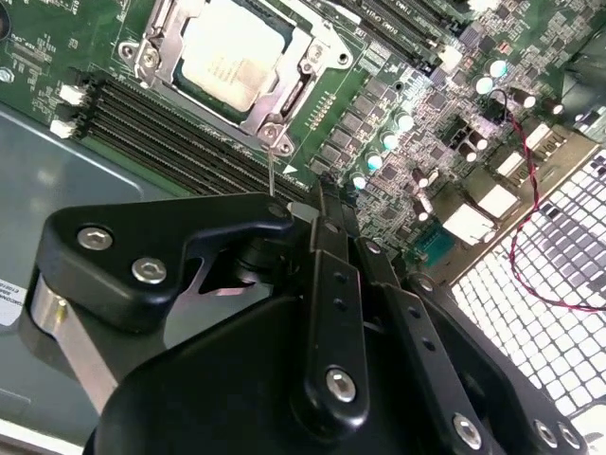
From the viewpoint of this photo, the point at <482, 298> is 7.4 inches away.
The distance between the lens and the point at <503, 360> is 3.7 inches.
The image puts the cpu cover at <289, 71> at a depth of 7.3 inches.
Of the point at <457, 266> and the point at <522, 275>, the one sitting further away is the point at <457, 266>.
